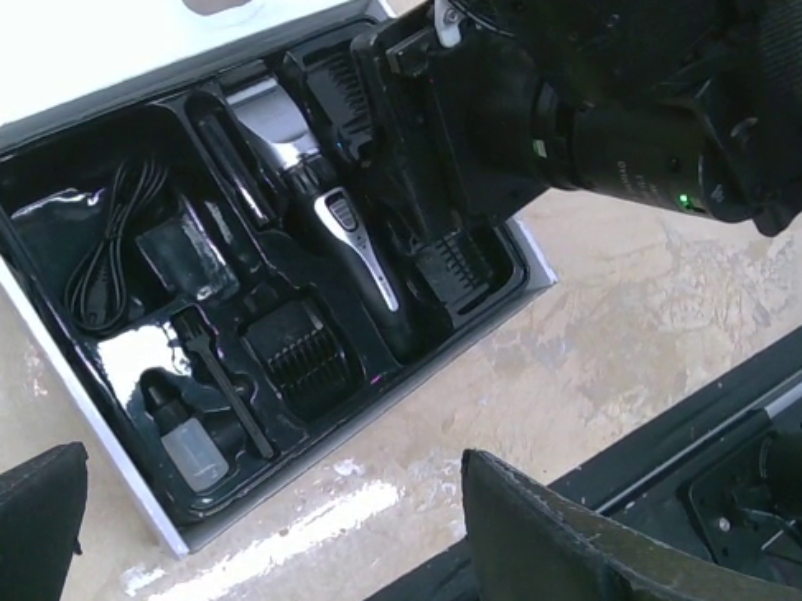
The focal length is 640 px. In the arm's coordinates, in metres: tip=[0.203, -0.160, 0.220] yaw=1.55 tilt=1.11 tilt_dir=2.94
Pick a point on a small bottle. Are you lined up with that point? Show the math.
Small bottle: at (188, 443)
Spot straight below the gripper: (166, 480)
Error right in the picture ≈ 0.010 m
Error up in the picture ≈ 0.017 m
Picture right, in the arm's axes = (cos(yaw), sin(yaw)) = (cos(1.55), sin(1.55)) = (0.021, 1.000)
Picture up, in the arm's axes = (-sin(yaw), cos(yaw)) = (-1.000, 0.021)
Move = error right × picture right + error up × picture up = 0.010 × (0.021, 1.000) + 0.017 × (-1.000, 0.021) = (-0.017, 0.010) m
Goal = tip + move = (0.203, -0.160) + (-0.017, 0.010) = (0.186, -0.150) m
Length of the move = √((-0.017)² + 0.010²) = 0.01972 m
Lined up (within 0.02 m)? 0.01972 < 0.02, so yes
